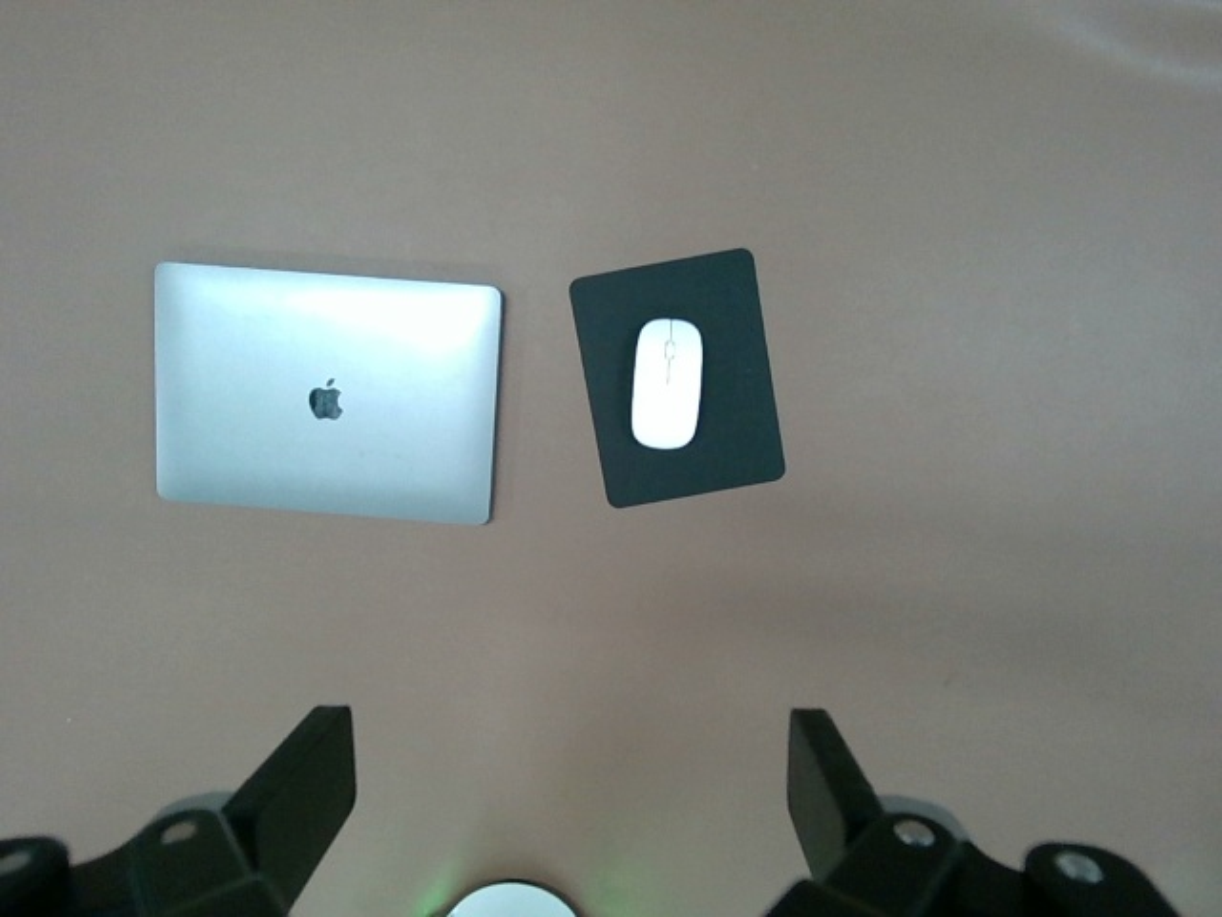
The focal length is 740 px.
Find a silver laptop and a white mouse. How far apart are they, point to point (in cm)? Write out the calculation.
Silver laptop: at (319, 392), depth ~ 65.4 cm
White mouse: at (669, 371), depth ~ 63.9 cm
Offset in the image plane ~ 30.9 cm
Depth offset = 65.4 - 63.9 = 1.5 cm
Straight-line distance = sqrt(offset in the image plane**2 + depth offset**2) = sqrt(30.9**2 + 1.5**2) = 30.9 cm
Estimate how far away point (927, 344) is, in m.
0.659
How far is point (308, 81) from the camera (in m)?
0.628
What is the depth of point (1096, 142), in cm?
63.7
